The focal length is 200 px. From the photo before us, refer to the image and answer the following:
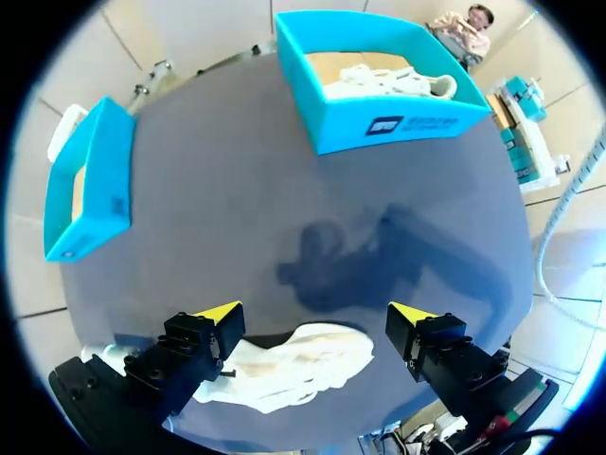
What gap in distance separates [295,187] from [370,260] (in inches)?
6.77

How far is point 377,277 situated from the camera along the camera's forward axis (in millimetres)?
320

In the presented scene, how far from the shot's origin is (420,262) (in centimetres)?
33.0

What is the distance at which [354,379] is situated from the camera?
30.1cm

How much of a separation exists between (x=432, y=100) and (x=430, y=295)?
0.340 m

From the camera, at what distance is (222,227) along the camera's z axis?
0.302m

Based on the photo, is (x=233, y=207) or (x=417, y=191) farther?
(x=417, y=191)

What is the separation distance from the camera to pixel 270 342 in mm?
295

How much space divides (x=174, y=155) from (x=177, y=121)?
0.092m

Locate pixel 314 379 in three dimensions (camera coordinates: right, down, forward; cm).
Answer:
(-0.2, 19.6, 21.5)

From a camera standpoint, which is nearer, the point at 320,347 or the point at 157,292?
the point at 320,347

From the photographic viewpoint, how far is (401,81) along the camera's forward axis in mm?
250

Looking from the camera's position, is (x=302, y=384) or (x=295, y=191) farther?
(x=295, y=191)

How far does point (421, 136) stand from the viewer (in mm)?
338

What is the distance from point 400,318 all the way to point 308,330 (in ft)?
0.771

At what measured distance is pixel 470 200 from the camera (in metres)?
0.353

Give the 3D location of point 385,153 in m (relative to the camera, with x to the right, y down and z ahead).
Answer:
(0.131, -0.150, 0.338)
